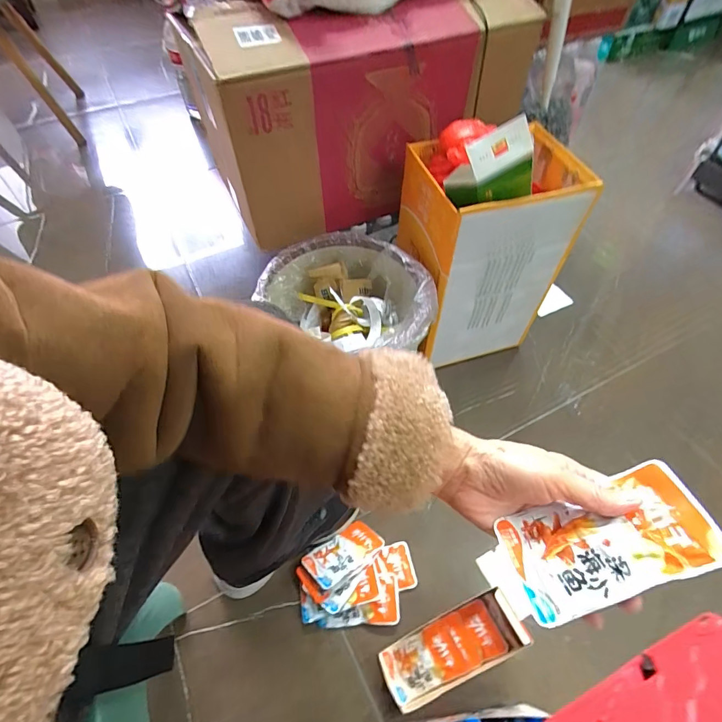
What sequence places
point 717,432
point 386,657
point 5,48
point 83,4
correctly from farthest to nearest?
1. point 83,4
2. point 5,48
3. point 717,432
4. point 386,657

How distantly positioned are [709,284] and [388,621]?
3.484 ft

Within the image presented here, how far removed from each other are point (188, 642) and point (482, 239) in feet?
2.439

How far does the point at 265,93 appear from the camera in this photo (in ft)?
1.890

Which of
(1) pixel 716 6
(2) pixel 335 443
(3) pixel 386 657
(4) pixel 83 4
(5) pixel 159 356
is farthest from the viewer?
(4) pixel 83 4

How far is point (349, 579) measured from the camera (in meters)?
0.640

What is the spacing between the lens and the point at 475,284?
700 millimetres

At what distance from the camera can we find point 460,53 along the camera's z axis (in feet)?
2.025

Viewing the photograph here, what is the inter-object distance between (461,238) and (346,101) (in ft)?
0.870

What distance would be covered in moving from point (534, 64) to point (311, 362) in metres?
0.778

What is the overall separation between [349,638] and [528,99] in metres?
0.969

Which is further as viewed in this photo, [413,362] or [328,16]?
[328,16]

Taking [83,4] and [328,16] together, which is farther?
[83,4]

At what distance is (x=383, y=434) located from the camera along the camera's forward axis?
0.272 metres

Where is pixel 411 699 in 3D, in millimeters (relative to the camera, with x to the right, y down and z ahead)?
(70, 471, 577)

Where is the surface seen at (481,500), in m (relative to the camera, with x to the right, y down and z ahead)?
(0.085, 0.098, 0.293)

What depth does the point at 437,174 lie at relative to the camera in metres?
0.675

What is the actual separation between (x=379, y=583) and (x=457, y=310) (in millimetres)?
476

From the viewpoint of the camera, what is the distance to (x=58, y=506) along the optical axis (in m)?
0.144

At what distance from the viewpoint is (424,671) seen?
575mm

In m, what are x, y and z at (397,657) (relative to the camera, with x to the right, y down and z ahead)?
(0.053, 0.431, 0.602)

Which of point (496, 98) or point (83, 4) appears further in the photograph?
point (83, 4)

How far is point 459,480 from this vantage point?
295 millimetres
